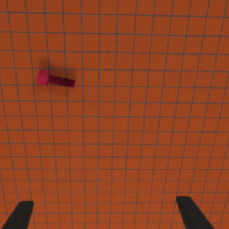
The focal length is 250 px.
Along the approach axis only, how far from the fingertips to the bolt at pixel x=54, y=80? Approximately 15.8 cm.
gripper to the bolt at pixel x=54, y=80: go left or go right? Easy: left.
